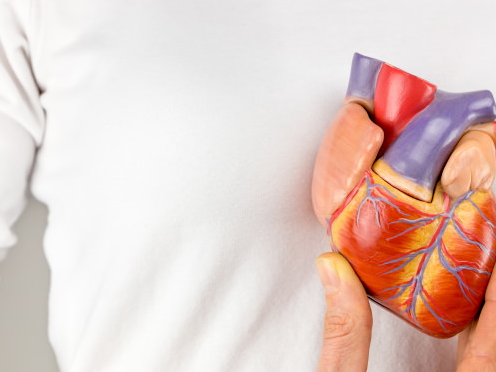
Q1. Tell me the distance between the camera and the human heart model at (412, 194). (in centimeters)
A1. 42.4

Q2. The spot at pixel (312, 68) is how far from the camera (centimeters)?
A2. 48.1

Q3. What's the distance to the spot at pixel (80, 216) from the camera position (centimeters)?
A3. 48.8

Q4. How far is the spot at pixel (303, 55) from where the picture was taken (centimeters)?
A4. 48.1

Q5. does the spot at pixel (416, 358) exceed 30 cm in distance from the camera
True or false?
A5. true

